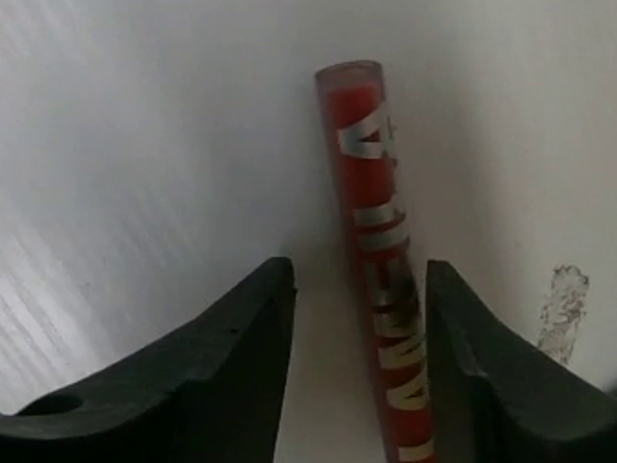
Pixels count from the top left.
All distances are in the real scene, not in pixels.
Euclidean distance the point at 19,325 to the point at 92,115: 1.8 in
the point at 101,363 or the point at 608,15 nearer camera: the point at 608,15
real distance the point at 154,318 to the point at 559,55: 3.9 in
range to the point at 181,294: 6.0 in
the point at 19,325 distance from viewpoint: 5.9 in
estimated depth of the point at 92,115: 5.3 in
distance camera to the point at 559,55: 5.5 in
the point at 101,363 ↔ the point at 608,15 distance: 5.0 in
